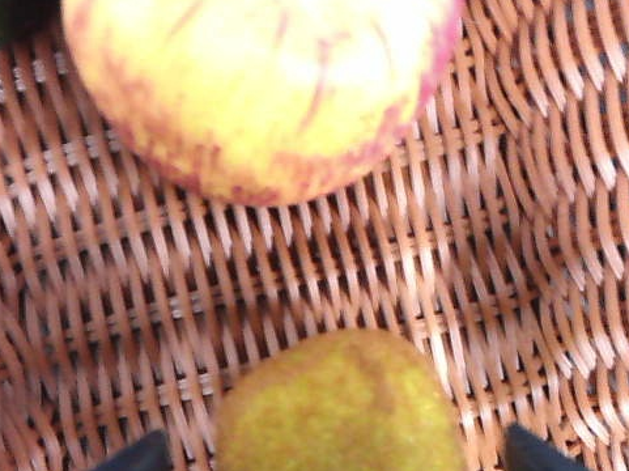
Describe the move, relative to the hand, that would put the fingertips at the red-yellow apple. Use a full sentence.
The move that takes the tool tip to the red-yellow apple, in its own frame, is 1.2 cm to the left, 7.1 cm up and 1.1 cm back.
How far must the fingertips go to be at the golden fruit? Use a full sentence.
Measured from the fingertips, the golden fruit is 1.7 cm away.
